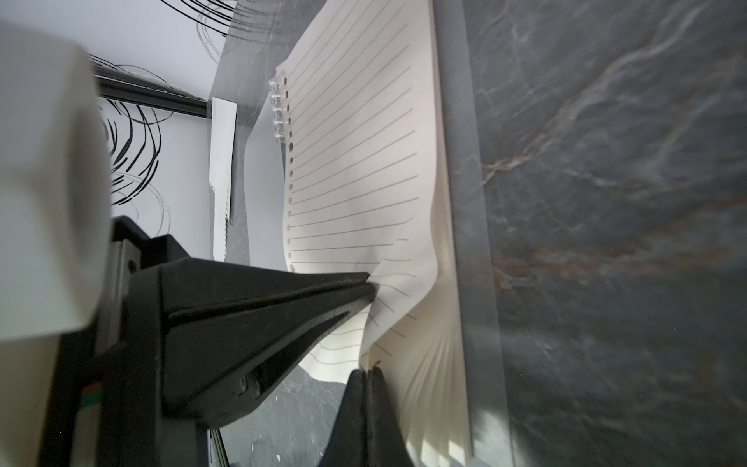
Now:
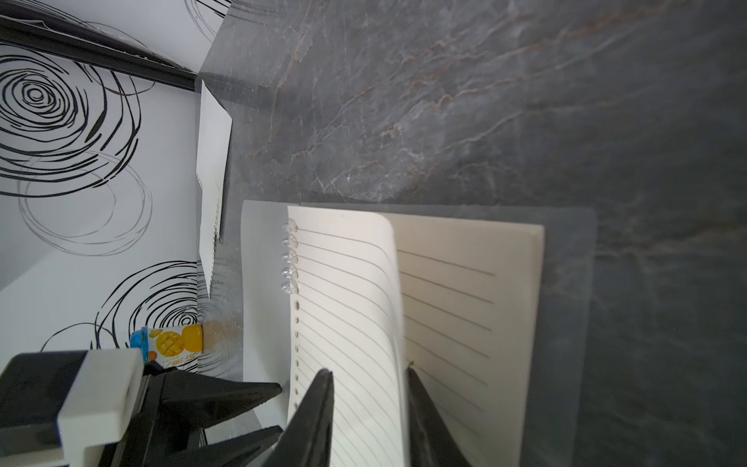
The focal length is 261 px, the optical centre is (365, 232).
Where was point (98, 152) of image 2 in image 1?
[124, 173]
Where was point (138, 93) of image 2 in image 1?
[158, 122]
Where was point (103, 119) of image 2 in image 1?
[129, 145]
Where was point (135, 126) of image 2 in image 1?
[156, 150]
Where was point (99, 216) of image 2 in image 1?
hidden
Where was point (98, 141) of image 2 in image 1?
[124, 164]
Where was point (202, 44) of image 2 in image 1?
[211, 71]
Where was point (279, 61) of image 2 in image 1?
[269, 22]
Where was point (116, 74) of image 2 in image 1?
[140, 107]
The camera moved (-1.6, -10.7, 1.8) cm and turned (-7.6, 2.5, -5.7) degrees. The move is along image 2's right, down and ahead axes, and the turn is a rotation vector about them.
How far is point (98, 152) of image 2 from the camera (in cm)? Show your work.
In image 1: (124, 173)
Lens distortion: small
Corrected for the turn = (124, 173) rotated by (7.6, -2.5, 5.7) degrees = (99, 105)
Shift in y = 105 - 152 = -47 px
Pixels from centre = 105 - 232 = -127 px
Depth = (focal length * move down - pixels from centre * move ahead) / shift = (261 * (-10.7) - (-127) * 1.8) / (-47) = (-2792.7 - (-228.6)) / (-47) = -2564.1 / (-47) = 54.6 cm
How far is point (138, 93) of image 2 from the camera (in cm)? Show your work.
In image 1: (158, 122)
Lens distortion: small, but non-square pixels can throw off triangulation
Depth by eye ≈ 56.0 cm
